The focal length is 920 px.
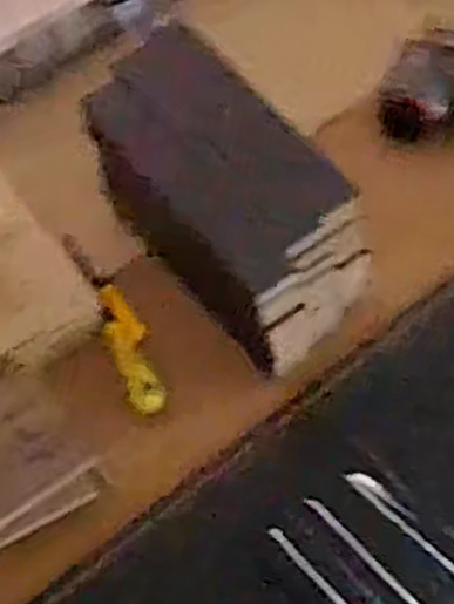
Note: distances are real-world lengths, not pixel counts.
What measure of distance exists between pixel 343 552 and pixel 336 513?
0.127 ft

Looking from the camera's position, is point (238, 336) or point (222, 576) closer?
point (222, 576)

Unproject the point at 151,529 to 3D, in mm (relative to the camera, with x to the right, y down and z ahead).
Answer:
(-70, 209, 830)

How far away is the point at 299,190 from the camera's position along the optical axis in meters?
0.846

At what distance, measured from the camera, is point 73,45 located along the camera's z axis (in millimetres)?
1210

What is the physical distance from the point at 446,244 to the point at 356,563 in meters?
0.424

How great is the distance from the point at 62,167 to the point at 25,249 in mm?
343

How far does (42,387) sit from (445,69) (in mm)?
570

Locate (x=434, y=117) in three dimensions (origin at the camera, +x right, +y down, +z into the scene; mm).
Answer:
(233, -202, 1051)

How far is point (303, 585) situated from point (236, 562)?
0.064 meters

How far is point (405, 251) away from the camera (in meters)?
1.072

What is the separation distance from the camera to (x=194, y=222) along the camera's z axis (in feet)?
2.900

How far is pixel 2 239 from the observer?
881 mm

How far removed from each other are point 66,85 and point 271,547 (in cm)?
67.7

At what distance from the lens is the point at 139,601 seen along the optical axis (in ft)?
2.626

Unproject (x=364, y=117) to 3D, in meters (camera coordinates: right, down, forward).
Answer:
(0.157, -0.205, 1.077)

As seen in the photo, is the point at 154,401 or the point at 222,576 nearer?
the point at 222,576

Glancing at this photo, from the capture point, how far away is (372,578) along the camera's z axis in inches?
30.83

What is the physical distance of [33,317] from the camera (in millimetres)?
914

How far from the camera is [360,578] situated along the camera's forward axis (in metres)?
0.784
